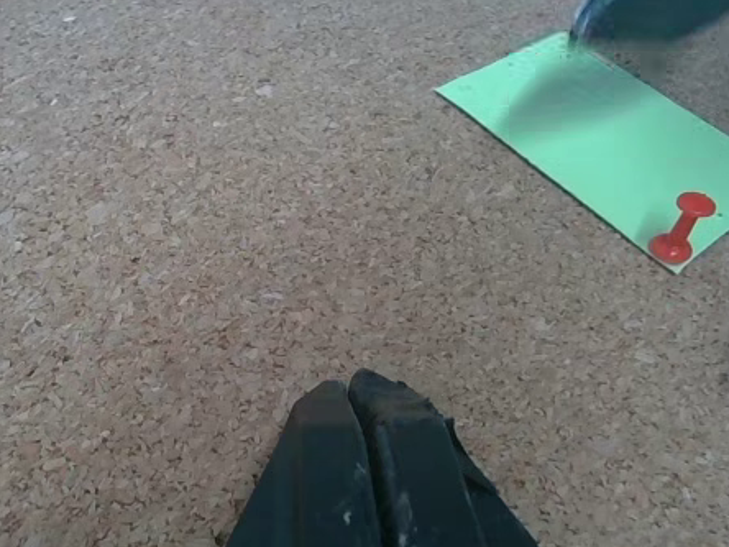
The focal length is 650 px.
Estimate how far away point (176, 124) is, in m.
0.144
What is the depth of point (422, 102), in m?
0.154
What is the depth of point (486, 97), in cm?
15.7
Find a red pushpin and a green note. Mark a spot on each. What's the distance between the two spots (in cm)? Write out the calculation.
Red pushpin: at (669, 247), depth ≈ 12.9 cm
Green note: at (596, 128), depth ≈ 15.2 cm
Offset across the image ≈ 3.2 cm
Depth offset = 15.2 - 12.9 = 2.3 cm
Distance = √(offset across the image² + depth offset²) = √(3.2² + 2.3²) = 3.9 cm
